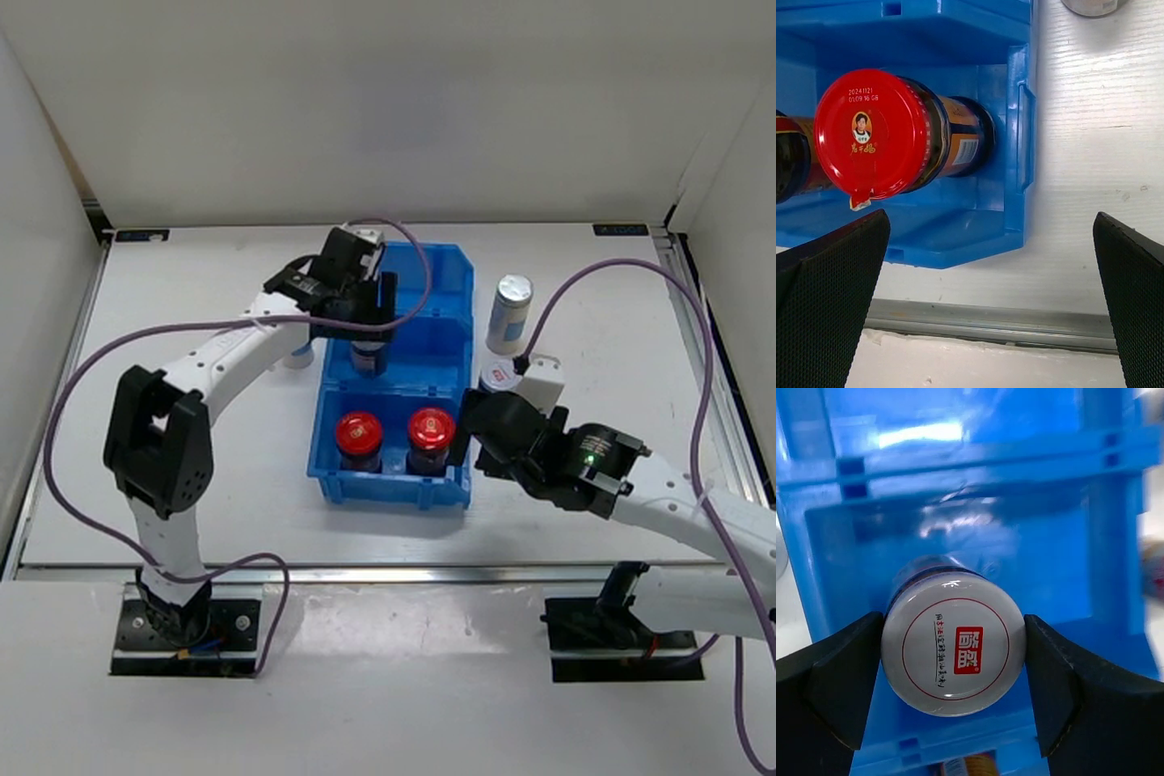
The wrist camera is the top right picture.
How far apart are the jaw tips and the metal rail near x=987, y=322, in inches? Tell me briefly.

The metal rail near x=987, y=322 lies roughly 8.0 in from the fingertips.

